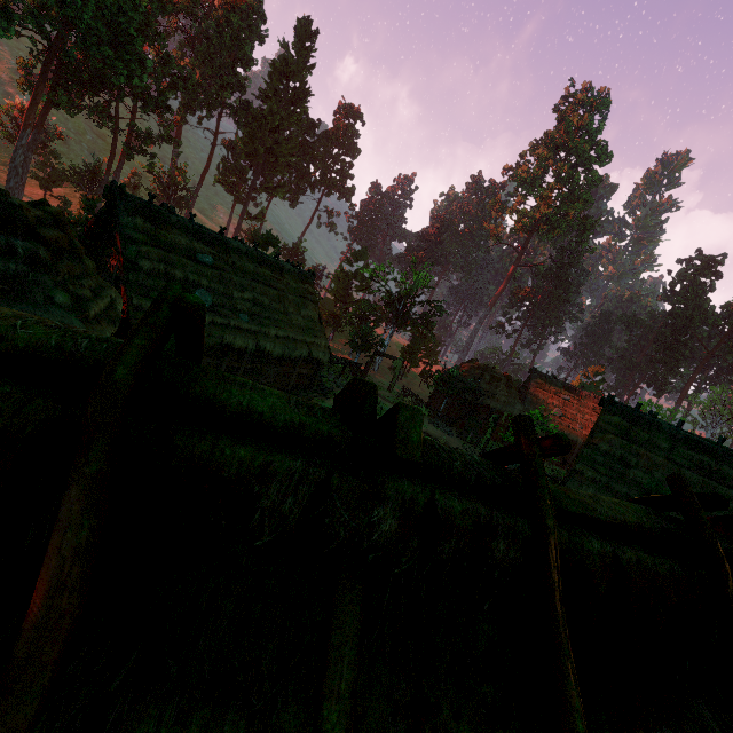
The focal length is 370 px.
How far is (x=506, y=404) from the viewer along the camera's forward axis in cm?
3488

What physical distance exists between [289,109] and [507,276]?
46.2 metres

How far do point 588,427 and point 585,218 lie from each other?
133ft

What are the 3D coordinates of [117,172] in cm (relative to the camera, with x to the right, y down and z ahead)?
(-2884, -2248, 4244)

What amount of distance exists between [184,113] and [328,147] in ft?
74.6

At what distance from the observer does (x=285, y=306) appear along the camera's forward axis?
2194 centimetres

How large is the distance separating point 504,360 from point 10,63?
300 ft

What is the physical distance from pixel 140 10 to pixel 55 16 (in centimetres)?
709

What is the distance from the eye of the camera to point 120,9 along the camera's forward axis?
28938 mm

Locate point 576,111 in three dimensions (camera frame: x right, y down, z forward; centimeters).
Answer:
(3546, -4300, 6184)

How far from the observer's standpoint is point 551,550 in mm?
2053

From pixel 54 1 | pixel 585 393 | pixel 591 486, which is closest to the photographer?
pixel 591 486

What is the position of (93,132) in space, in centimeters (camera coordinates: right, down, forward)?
(-4376, -3752, 5872)

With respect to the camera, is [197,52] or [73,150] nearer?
[197,52]

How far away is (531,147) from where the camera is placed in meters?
65.1

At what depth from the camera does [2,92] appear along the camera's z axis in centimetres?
4950

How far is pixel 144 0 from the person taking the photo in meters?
31.5

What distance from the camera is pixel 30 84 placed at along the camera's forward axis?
30547mm

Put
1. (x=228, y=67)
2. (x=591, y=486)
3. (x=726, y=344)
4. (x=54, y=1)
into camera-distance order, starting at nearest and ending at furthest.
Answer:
(x=591, y=486)
(x=54, y=1)
(x=228, y=67)
(x=726, y=344)

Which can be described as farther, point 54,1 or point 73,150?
point 73,150

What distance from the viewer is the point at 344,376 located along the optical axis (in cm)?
3338

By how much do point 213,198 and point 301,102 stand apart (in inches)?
1362

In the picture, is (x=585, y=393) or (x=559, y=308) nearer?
(x=585, y=393)
